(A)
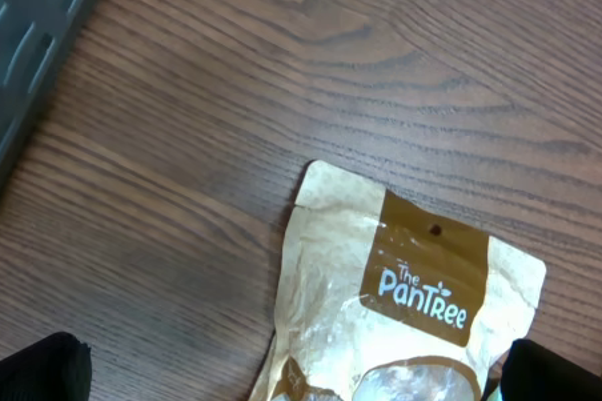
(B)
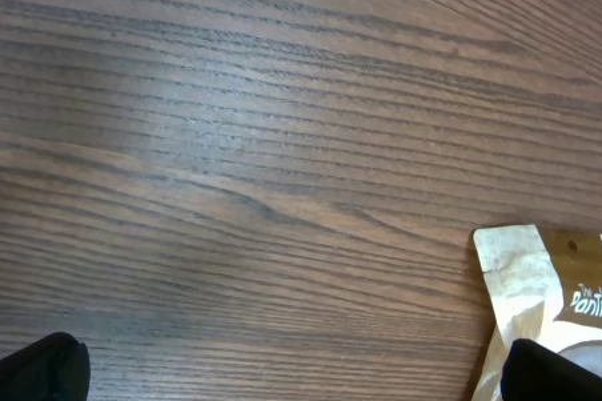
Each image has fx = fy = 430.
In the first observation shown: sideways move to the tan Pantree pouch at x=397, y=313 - right 54 millimeters
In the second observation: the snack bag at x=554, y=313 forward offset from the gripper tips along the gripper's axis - 131 millimeters
